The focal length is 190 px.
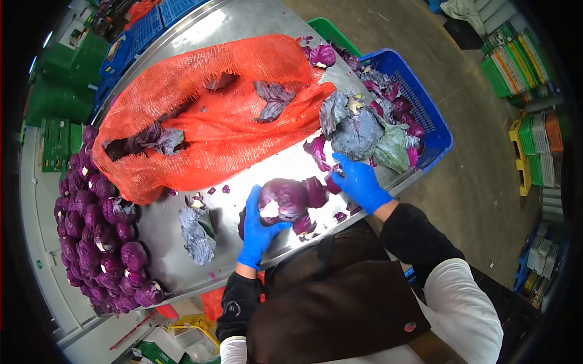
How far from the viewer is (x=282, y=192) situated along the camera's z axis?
15.99 inches

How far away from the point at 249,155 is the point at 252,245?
23.6cm

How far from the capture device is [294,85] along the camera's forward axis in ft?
1.675

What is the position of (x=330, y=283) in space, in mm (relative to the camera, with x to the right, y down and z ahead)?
(61, 161, 261)

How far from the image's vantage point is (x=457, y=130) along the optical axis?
4.478ft

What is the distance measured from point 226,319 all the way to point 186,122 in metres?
0.578

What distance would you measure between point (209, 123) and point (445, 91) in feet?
7.654

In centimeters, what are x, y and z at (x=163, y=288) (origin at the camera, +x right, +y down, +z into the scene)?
(-61.8, 51.6, 63.0)

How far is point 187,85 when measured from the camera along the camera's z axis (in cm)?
41.4

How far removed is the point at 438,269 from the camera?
217mm

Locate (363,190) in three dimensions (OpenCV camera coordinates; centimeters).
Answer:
(15.2, 1.8, 37.3)

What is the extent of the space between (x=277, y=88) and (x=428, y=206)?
1.511m

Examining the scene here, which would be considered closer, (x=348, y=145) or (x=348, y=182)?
(x=348, y=182)

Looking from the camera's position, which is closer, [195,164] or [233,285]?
[233,285]

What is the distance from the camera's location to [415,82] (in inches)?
28.98

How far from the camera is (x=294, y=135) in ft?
1.590

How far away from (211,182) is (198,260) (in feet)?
0.866

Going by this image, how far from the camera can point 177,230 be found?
0.576 m

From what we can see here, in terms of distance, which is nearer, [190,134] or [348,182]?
[348,182]

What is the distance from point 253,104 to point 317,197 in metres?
0.338

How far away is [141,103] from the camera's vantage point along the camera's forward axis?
1.314 feet
